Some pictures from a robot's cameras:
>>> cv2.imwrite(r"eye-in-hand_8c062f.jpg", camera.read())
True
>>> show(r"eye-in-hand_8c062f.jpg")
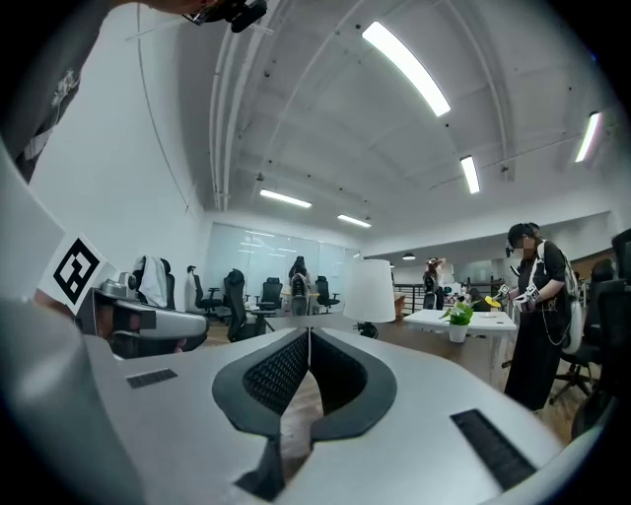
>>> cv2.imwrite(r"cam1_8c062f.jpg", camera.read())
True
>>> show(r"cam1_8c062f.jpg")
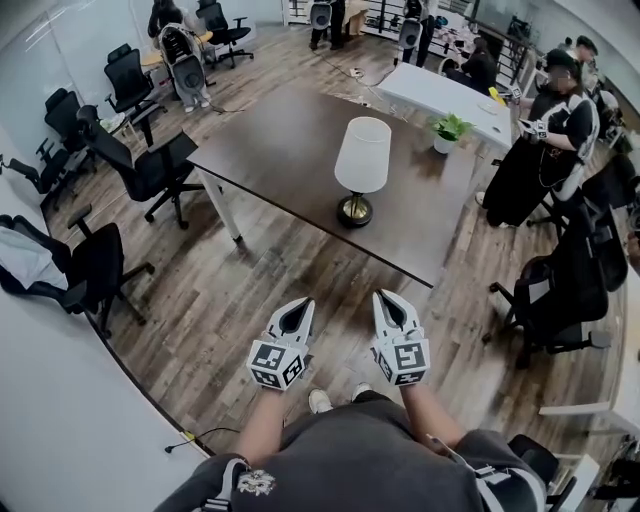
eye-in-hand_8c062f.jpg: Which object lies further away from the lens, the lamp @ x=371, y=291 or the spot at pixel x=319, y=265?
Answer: Farther: the spot at pixel x=319, y=265
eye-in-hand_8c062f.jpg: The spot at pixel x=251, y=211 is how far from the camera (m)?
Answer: Depth: 3.96 meters.
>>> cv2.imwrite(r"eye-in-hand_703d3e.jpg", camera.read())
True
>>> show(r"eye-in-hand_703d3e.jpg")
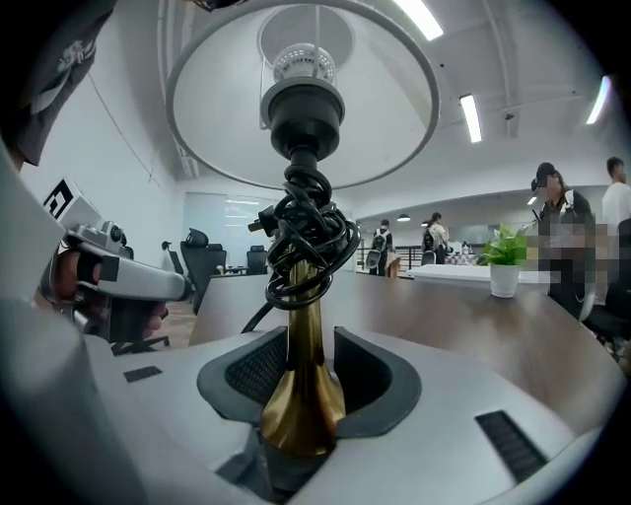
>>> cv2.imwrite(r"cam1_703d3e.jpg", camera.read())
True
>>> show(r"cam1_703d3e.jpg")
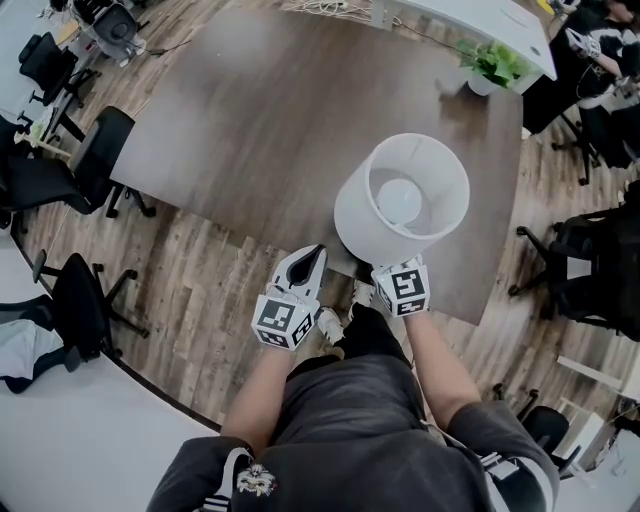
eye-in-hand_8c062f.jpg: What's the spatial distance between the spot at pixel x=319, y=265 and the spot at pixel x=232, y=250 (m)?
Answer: Just about 2.66 meters.
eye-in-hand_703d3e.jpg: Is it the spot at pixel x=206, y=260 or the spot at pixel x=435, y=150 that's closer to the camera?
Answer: the spot at pixel x=206, y=260
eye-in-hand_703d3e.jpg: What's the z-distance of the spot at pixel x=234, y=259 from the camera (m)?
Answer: The camera is 3.42 meters from the spot at pixel x=234, y=259.
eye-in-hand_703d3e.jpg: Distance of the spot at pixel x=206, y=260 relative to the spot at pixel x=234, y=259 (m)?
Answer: roughly 2.23 meters
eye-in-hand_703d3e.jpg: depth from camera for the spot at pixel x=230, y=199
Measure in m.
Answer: 3.32 meters, roughly.
